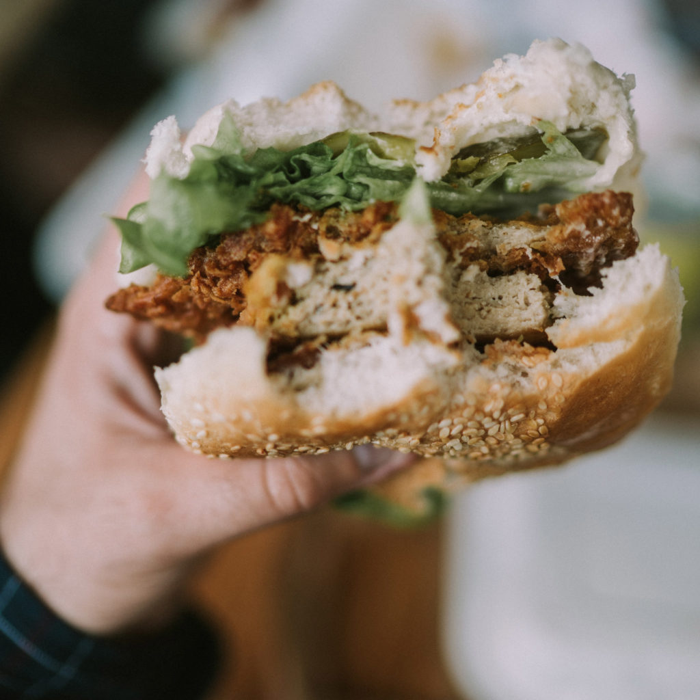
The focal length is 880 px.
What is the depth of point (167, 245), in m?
0.168
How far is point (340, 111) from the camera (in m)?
0.186
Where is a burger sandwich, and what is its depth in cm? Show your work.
Pixel: (409, 275)
Opposite edges: (111, 296), (670, 266)
Size in pixels = √((670 − 111)² + (296 − 266)²) = 560 px
Actual size ≈ 10.9 cm
Depth = focal length × actual size / size in pixels = 880 × 10.9 / 560 = 17.1 cm
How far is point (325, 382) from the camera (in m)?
0.164
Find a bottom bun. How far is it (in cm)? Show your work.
Pixel: (441, 384)
Opposite edges: (169, 418), (672, 355)
Size in pixels = √((672 − 169)² + (418 − 355)²) = 507 px
Actual size ≈ 9.7 cm
Depth = focal length × actual size / size in pixels = 880 × 9.7 / 507 = 16.8 cm
